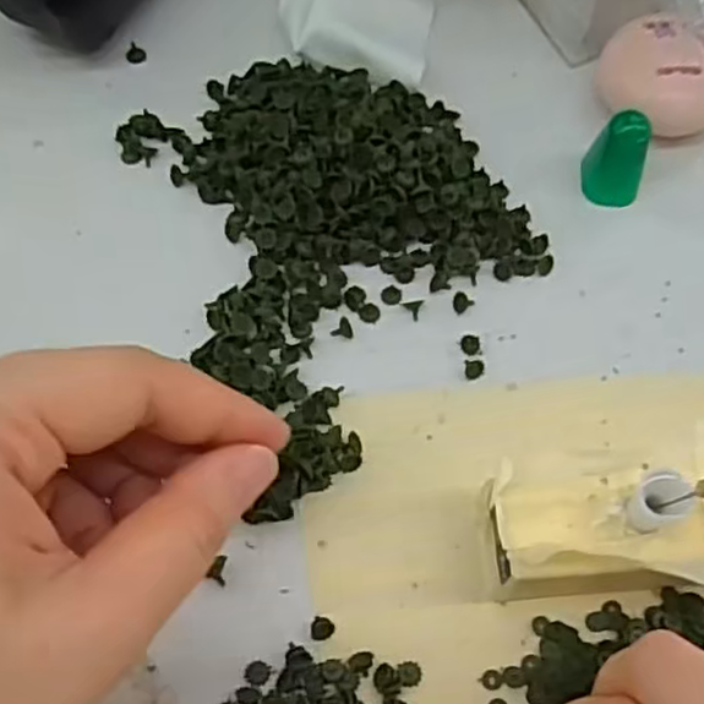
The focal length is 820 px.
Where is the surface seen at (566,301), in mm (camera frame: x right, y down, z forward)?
(75, -16, 287)

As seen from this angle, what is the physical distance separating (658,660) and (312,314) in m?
0.156

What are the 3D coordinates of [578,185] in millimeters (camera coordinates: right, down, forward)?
(83, -59, 309)

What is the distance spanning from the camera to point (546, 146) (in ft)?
1.042

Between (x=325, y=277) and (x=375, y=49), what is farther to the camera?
(x=375, y=49)

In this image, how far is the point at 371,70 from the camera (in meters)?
0.326

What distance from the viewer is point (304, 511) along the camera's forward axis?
25.0 centimetres

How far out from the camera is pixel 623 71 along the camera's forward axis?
0.311m

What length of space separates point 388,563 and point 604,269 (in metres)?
0.131

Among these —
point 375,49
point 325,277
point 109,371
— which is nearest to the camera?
point 109,371

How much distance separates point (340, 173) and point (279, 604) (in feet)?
0.487

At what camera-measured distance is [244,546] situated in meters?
0.245

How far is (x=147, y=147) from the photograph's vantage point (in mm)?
314

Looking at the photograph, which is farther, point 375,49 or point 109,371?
point 375,49

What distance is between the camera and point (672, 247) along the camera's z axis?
0.297 m

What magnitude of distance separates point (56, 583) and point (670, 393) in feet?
0.663

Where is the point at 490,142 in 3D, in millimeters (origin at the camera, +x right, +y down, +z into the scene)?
(52, -75, 316)

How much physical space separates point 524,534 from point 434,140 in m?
0.150

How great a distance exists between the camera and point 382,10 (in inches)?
13.29

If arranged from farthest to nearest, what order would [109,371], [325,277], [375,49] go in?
[375,49] → [325,277] → [109,371]

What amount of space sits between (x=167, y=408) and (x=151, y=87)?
0.638 ft

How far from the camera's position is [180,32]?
0.342m
